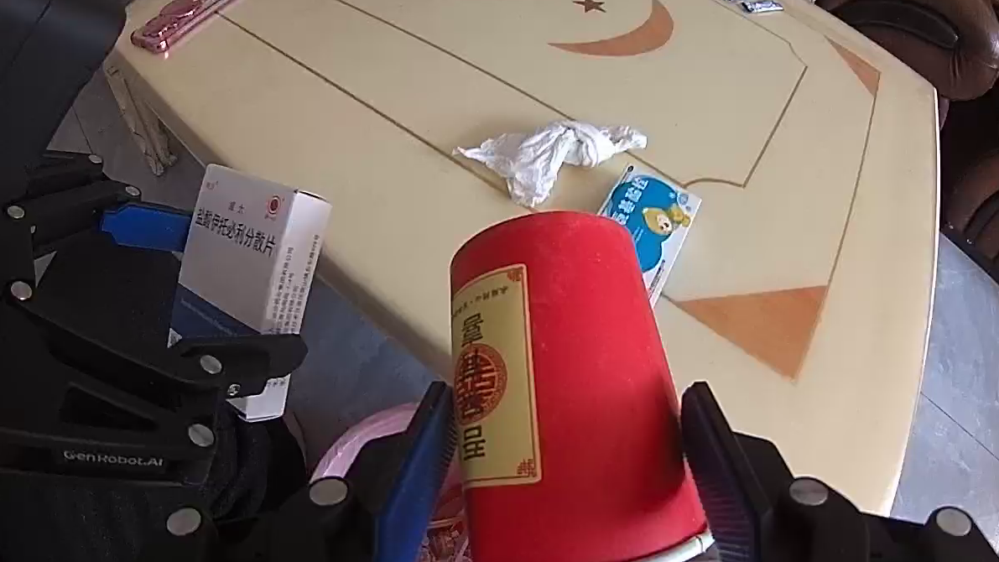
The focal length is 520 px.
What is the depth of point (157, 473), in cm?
8.7
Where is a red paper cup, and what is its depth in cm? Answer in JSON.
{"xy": [581, 490], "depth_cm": 9.2}
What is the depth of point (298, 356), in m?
0.161
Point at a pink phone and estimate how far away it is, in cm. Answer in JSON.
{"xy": [180, 17], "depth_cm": 40.7}
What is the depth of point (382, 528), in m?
0.070
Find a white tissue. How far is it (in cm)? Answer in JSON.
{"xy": [530, 160], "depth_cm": 35.3}
